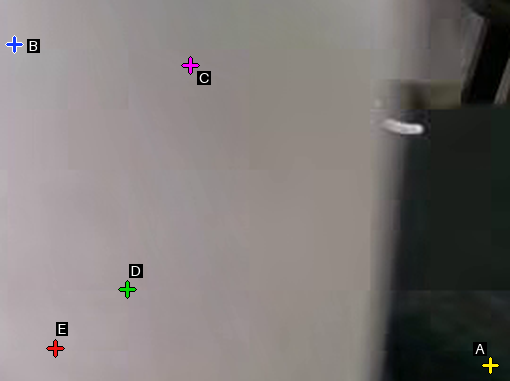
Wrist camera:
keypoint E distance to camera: 53 mm
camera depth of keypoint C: 53 mm
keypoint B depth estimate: 50 mm
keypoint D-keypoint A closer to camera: keypoint D
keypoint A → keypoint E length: 45 mm
